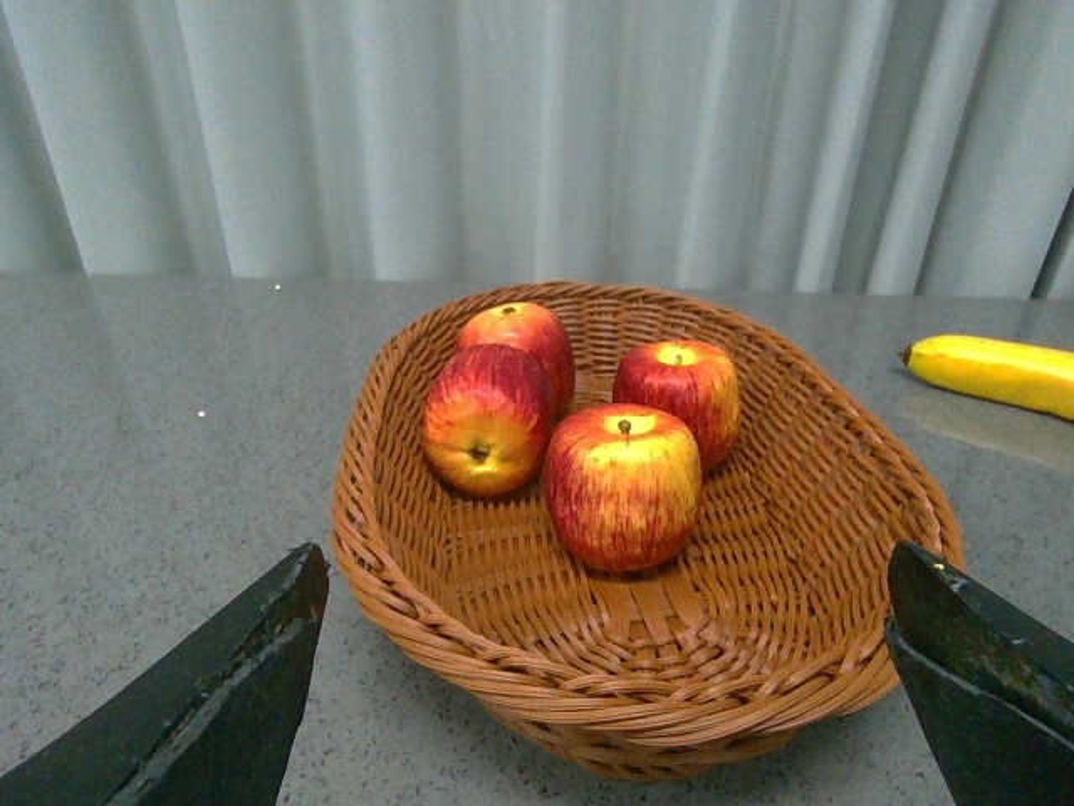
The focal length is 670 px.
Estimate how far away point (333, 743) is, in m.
0.234
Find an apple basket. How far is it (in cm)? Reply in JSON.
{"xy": [683, 667], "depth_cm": 25.0}
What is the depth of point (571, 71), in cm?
57.8
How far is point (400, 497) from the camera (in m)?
0.292
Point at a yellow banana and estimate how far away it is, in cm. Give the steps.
Location: (1027, 376)
Opposite edges: (985, 397), (998, 341)
Size in the image = sqrt((998 - 985)^2 + (397 - 341)^2) = 57 px
Actual size: about 3.9 cm
Distance = focal length * actual size / size in the image = 670 * 3.9 / 57 = 45.8 cm
